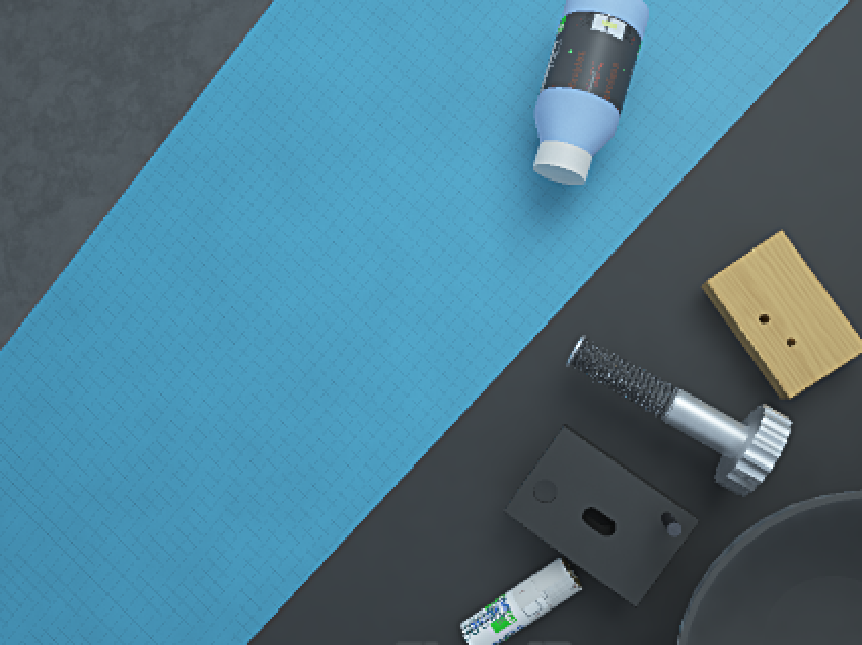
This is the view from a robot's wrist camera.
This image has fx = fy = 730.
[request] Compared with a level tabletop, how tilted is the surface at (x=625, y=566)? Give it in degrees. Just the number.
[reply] 0
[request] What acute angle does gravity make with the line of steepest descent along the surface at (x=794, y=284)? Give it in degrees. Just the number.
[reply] 90
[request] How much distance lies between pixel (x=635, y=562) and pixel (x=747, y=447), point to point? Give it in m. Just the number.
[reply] 0.084
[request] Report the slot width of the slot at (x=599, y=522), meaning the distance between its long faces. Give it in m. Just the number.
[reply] 0.010
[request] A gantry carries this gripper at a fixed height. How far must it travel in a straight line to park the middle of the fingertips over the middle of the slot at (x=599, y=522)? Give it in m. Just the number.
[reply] 0.038
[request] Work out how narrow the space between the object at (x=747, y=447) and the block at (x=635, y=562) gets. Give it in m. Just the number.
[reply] 0.022
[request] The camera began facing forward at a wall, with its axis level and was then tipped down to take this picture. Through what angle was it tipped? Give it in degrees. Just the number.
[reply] 77
